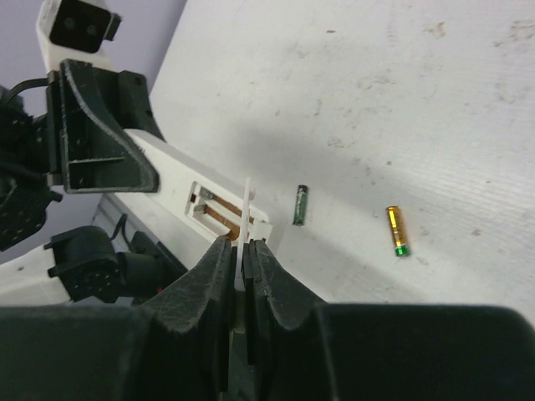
Does nudging the green-black battery @ (302, 195) toward the right edge of the picture mean closing in on the copper-tipped battery @ (393, 210) sideways?
yes
If I poke the copper-tipped battery @ (393, 210) on its left side, will it slide toward the centre of the photo?
no
